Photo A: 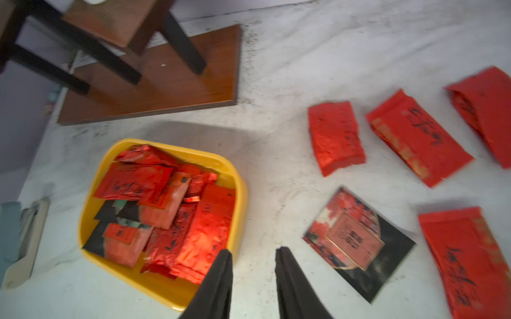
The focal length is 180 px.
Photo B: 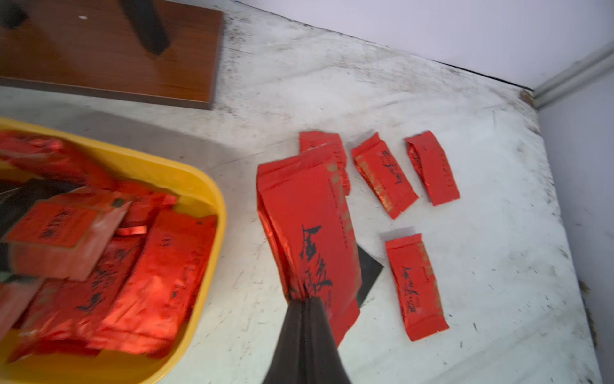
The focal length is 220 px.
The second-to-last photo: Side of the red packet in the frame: right.
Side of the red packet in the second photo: right.
